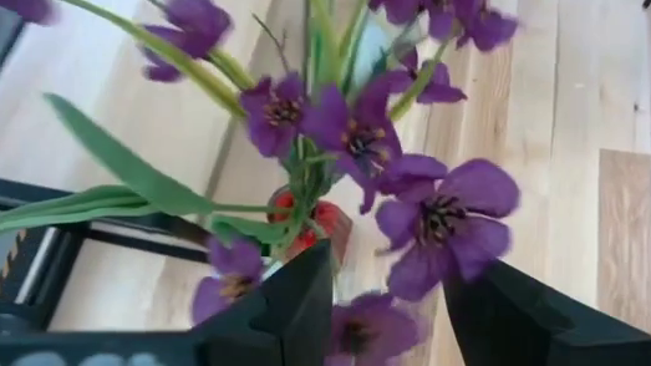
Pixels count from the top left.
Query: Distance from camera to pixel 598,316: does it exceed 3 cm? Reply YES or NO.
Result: YES
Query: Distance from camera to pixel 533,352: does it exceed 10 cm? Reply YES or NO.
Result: NO
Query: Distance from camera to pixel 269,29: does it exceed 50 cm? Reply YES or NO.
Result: NO
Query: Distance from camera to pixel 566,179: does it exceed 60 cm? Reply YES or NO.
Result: NO
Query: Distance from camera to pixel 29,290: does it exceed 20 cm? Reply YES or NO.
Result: YES
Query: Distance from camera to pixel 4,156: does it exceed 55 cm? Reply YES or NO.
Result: NO
